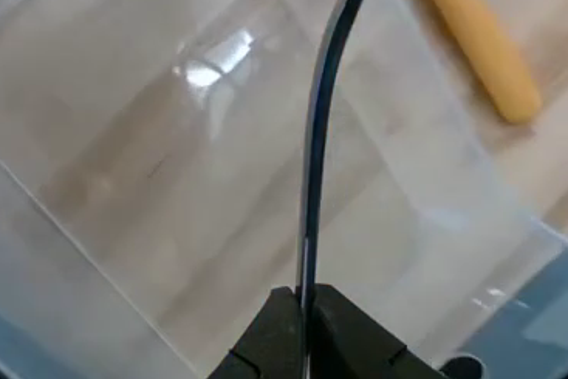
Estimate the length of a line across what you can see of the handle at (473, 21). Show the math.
Real span ~ 1.8 cm
Edges: (452, 35), (492, 11)
Span in the image = sqrt((492 - 452)**2 + (35 - 11)**2) = 47 px
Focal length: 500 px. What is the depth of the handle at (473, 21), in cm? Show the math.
Distance = focal length * real span / span in the image = 500 * 1.8 / 47 = 19.1 cm
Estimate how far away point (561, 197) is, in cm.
23.2
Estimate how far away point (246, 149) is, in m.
0.19
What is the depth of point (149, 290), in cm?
19.9
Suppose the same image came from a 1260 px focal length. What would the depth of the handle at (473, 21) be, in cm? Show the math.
Distance = focal length * real span / span in the image = 1260 * 1.8 / 47 = 48.3 cm
